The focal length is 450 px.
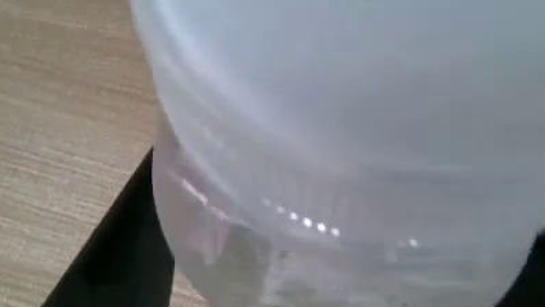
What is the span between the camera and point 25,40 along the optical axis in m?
0.28

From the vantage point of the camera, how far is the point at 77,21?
28.9cm

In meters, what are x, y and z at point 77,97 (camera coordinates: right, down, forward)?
(-0.114, -0.033, 0.265)

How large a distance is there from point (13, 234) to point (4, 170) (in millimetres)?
39

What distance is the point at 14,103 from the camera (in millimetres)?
265

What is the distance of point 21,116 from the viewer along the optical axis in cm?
26.2

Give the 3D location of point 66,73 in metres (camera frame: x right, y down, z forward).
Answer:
(-0.124, -0.048, 0.272)

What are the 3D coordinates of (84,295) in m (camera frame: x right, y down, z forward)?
(-0.032, 0.024, 0.077)

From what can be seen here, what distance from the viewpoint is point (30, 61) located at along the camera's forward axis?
0.911 feet

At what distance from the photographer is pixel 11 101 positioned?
10.49 inches

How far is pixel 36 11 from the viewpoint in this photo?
29.4 cm

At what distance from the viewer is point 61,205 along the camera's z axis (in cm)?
23.8

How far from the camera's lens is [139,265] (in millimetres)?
84
